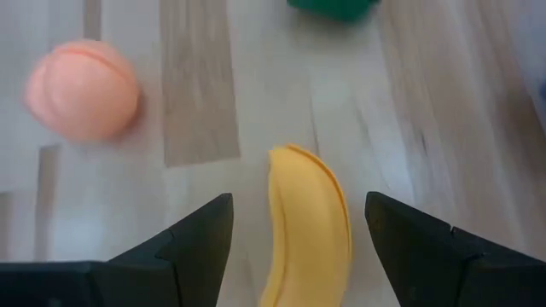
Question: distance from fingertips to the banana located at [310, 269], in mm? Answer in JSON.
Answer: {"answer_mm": 29}

